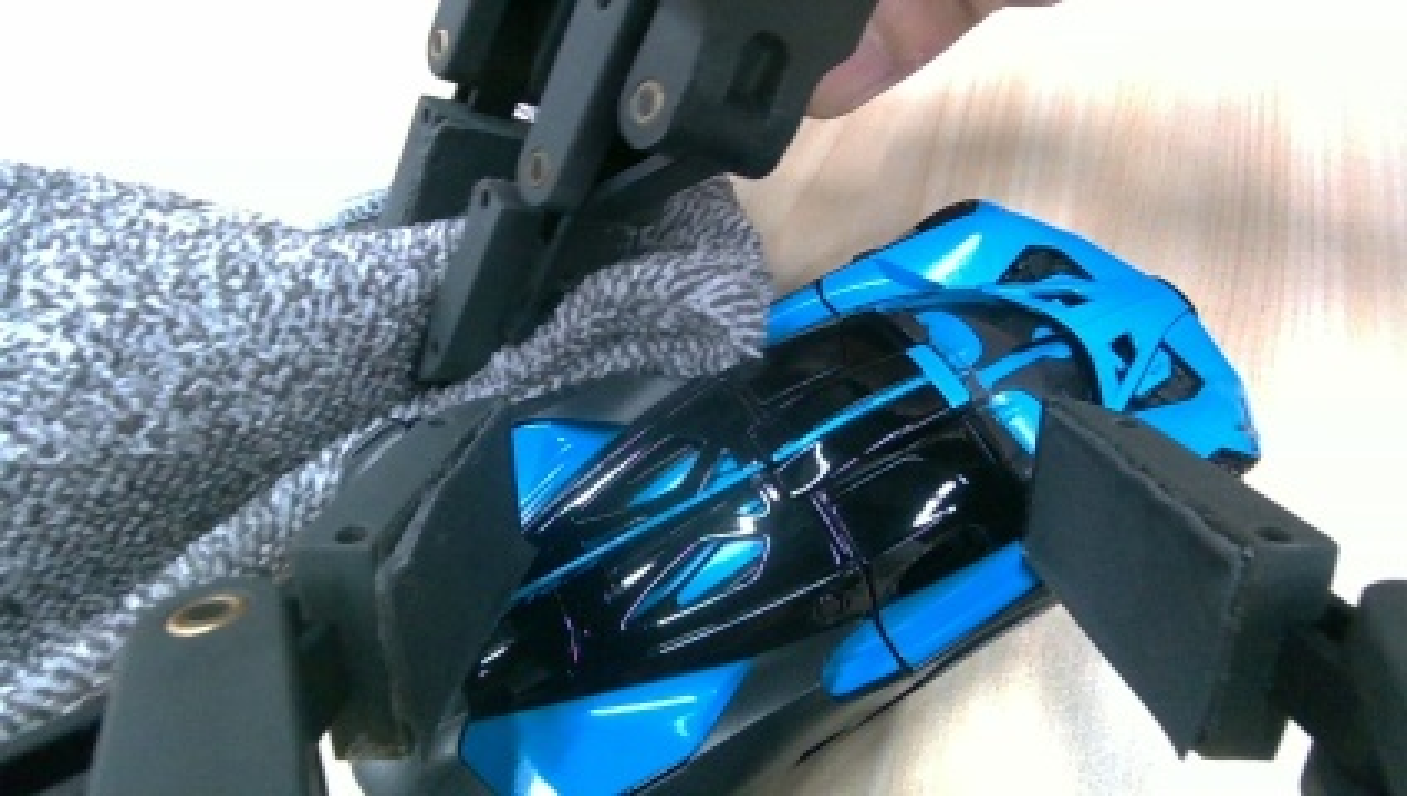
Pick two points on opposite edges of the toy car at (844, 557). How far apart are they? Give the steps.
Actual size ≈ 4.7 cm
Opposite edges: (754, 362), (908, 693)
Size in pixels = sqrt((908 - 754)^2 + (693 - 362)^2) = 365 px
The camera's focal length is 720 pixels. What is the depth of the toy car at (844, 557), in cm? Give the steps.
Distance = focal length * actual size / size in pixels = 720 * 4.7 / 365 = 9.3 cm
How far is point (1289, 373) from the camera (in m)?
0.145
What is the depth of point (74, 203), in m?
0.106
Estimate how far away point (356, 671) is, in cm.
6.2
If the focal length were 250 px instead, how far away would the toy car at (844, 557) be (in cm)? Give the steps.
Distance = focal length * actual size / size in pixels = 250 * 4.7 / 365 = 3.2 cm
